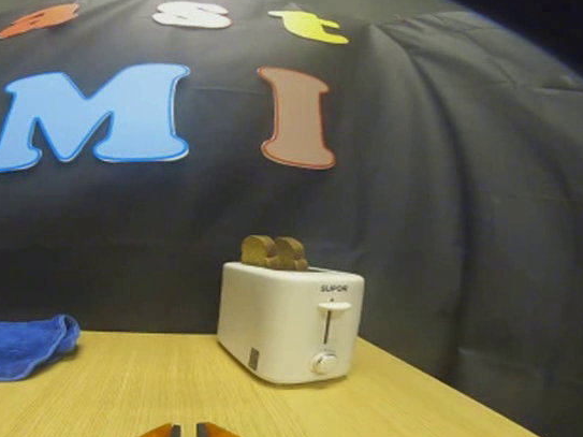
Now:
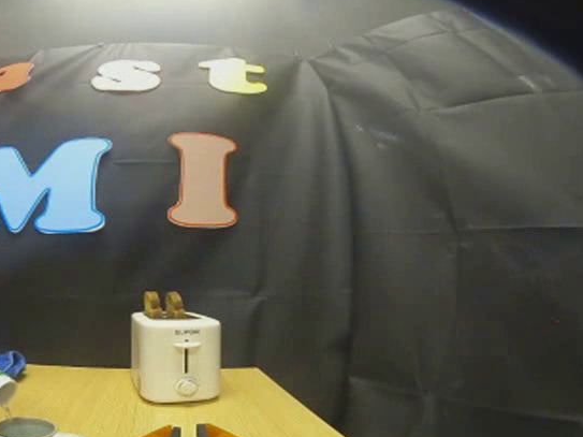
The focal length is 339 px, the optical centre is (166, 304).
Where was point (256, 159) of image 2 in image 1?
[347, 104]
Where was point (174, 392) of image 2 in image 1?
[307, 369]
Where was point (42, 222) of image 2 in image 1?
[103, 149]
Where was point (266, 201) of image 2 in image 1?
[363, 148]
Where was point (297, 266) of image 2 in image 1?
[402, 222]
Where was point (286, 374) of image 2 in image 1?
[395, 344]
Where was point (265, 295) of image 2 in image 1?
[366, 252]
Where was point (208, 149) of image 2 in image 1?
[301, 86]
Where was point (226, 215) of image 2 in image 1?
[324, 156]
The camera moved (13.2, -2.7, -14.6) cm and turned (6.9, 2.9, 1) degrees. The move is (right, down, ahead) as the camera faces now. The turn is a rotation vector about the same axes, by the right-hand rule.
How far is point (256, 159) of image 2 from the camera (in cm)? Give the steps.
In image 1: (347, 104)
Lens distortion: too large to triangulate
Depth by eye ≈ 74.3 cm
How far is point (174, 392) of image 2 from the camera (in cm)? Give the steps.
In image 1: (307, 369)
Lens distortion: too large to triangulate
Depth by eye ≈ 49.7 cm
